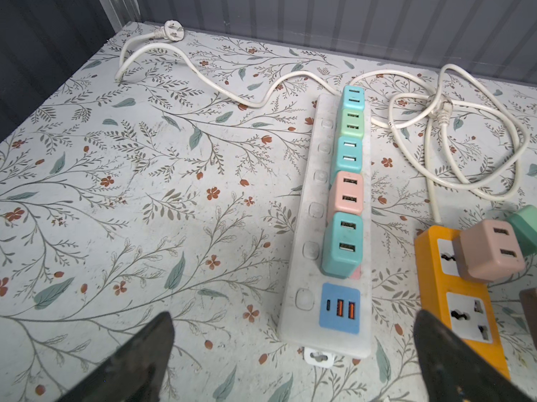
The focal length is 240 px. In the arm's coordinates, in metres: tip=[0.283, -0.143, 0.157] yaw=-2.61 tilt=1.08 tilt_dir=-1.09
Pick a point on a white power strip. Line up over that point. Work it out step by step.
White power strip: pixel (300, 331)
Spot straight below the gripper: (278, 346)
Error right in the image ≈ 0.018 m
Error up in the image ≈ 0.008 m
Image right, in the arm's axes = (cos(yaw), sin(yaw)) = (cos(-2.61), sin(-2.61)) = (-0.862, -0.507)
Image up, in the arm's axes = (-sin(yaw), cos(yaw)) = (0.507, -0.862)
Move = error right × image right + error up × image up = 0.018 × (-0.862, -0.507) + 0.008 × (0.507, -0.862) = (-0.011, -0.016) m
New position = tip + move = (0.283, -0.143) + (-0.011, -0.016) = (0.272, -0.159) m
Length of the move = √((-0.011)² + (-0.016)²) = 0.019 m
Lined up before the move (within 0.02 m)? 0.019 < 0.02, so yes
